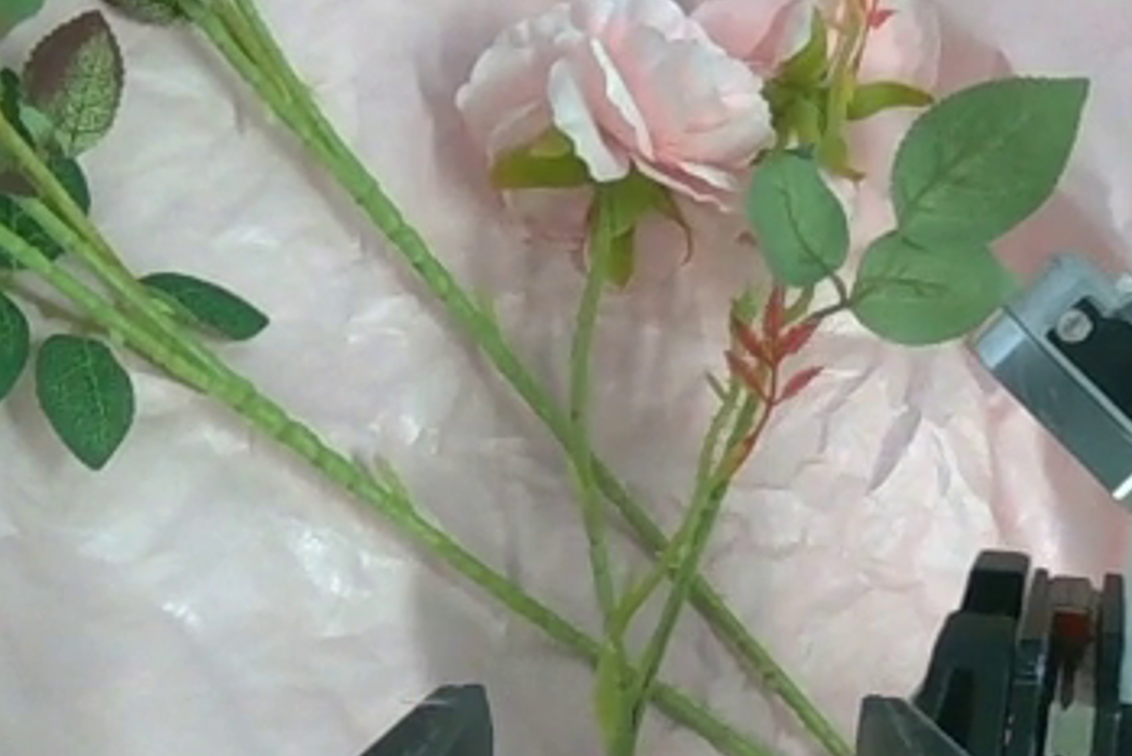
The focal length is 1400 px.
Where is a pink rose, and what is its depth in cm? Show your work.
Position in the image: (611, 76)
Endpoints: (478, 58), (771, 117)
Size in pixels = sqrt((771 - 478)**2 + (117 - 58)**2) = 299 px
True size ~ 7.2 cm
Distance from the camera = focal length * true size / size in pixels = 1400 * 7.2 / 299 = 33.7 cm
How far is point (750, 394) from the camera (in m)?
0.359
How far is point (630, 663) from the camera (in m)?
0.346
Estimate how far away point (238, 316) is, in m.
0.306
